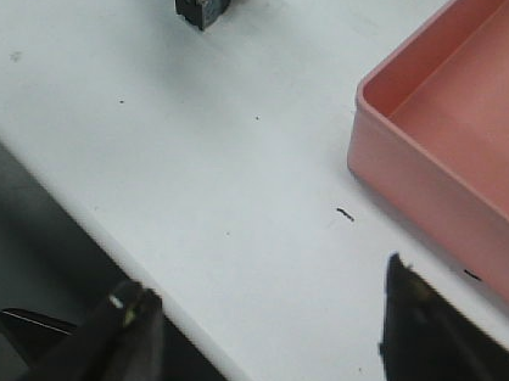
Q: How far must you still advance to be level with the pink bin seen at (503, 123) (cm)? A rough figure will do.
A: 36 cm
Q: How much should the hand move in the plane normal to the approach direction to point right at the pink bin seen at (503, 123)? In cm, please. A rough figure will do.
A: 19 cm to the right / 7 cm down
